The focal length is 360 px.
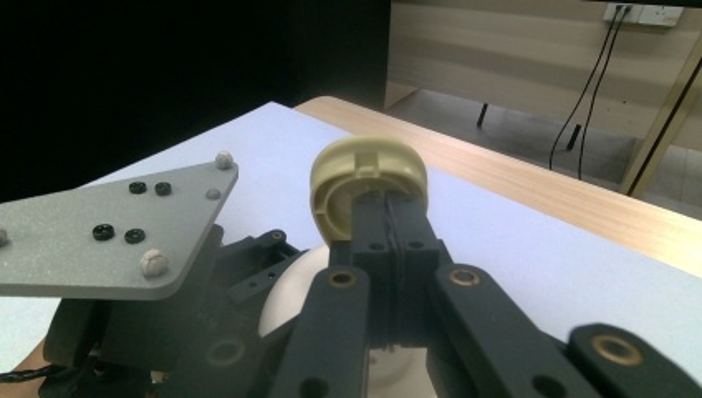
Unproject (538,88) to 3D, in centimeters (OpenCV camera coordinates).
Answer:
(66.3, -39.0, 125.3)

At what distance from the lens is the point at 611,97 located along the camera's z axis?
1.13 meters

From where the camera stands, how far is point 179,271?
0.08 metres

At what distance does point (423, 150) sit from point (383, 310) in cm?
37.9

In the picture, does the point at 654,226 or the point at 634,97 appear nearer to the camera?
the point at 654,226

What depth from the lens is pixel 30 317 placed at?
10.25 inches

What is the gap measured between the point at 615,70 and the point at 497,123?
62.5cm

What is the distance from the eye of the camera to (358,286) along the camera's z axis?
0.07 meters

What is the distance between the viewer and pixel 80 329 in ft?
0.29

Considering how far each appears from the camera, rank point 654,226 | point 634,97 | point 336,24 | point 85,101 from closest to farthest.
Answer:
1. point 654,226
2. point 85,101
3. point 336,24
4. point 634,97

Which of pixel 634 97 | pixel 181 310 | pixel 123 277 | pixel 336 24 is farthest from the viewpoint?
pixel 634 97

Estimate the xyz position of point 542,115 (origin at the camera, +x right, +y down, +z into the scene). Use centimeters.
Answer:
(69.7, -30.6, 129.4)

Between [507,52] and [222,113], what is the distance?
3.296ft

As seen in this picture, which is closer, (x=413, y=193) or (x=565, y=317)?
(x=413, y=193)

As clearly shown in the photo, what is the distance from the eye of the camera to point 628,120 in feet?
3.75

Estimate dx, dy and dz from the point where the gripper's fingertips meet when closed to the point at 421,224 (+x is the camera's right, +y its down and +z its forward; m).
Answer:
(0.008, -0.002, -0.025)

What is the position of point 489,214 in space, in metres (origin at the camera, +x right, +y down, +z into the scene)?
(0.123, 0.013, 0.315)

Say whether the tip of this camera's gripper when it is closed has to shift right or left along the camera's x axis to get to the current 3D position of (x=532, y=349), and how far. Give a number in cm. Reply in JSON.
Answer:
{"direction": "right", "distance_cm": 1.8}

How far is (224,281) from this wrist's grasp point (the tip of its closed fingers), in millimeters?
79

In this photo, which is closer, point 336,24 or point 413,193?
point 413,193

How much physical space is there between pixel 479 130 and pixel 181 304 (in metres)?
1.74

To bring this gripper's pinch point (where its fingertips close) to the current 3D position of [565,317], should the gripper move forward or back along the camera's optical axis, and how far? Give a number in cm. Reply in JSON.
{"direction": "forward", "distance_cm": 12.2}

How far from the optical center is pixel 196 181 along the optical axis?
0.11m

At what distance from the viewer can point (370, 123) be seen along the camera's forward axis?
50.1cm

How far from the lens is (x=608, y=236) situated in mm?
315

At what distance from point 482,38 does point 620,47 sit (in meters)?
0.42

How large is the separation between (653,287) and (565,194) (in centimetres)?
13.3
